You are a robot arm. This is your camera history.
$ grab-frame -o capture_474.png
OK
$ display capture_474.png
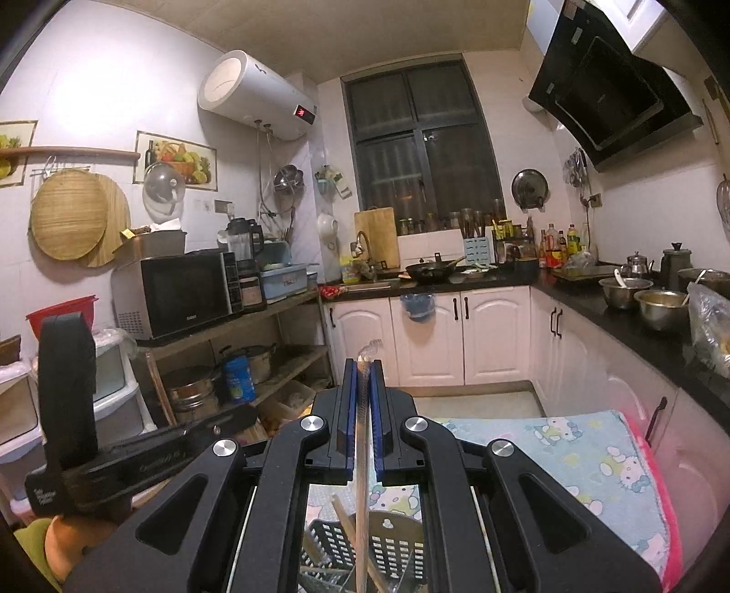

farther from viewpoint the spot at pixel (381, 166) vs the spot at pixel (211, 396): spot at pixel (381, 166)
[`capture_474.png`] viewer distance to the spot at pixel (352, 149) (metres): 2.08
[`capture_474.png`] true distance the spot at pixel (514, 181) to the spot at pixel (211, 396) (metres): 2.19
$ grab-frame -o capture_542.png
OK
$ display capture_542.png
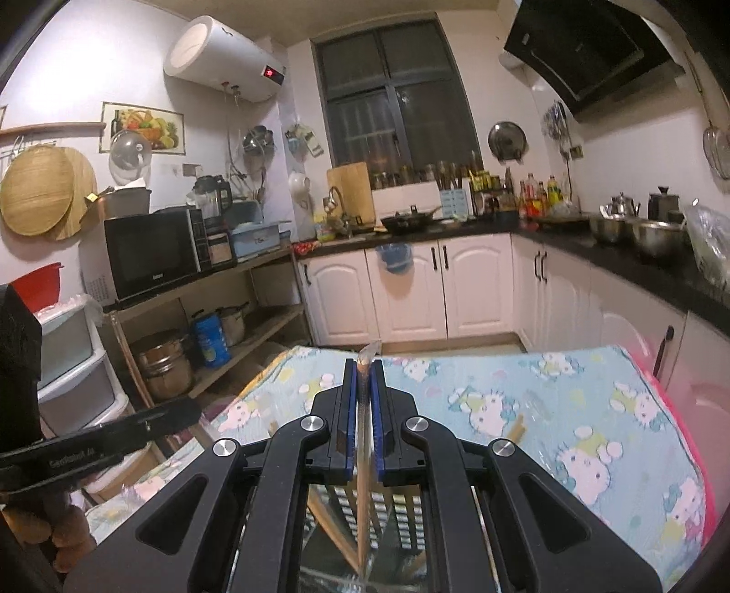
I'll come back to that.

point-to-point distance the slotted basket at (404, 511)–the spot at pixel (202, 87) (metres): 2.12
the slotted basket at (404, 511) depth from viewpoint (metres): 0.16
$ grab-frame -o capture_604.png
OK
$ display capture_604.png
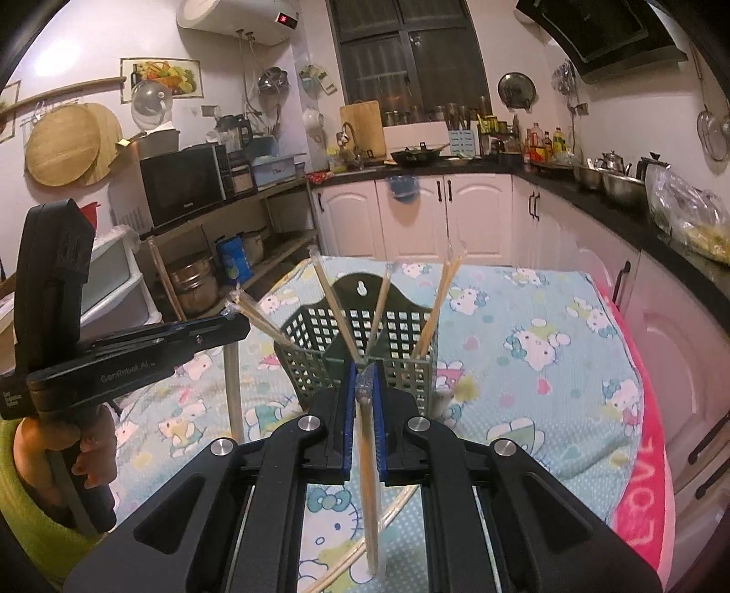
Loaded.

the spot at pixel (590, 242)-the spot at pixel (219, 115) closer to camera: spot at pixel (590, 242)
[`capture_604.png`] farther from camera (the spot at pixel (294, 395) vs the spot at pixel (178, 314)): spot at pixel (178, 314)
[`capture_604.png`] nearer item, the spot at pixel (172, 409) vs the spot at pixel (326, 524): spot at pixel (326, 524)
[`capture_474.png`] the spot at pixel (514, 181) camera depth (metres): 1.68
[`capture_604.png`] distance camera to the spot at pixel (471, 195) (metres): 1.46
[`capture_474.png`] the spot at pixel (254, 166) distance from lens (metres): 1.67
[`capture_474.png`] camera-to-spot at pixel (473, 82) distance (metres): 1.65
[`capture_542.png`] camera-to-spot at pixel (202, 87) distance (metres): 1.18
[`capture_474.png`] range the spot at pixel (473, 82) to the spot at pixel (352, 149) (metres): 1.21
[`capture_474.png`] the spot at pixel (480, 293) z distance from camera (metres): 1.45
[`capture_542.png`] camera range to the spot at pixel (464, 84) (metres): 1.54
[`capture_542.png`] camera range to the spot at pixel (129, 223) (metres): 0.63
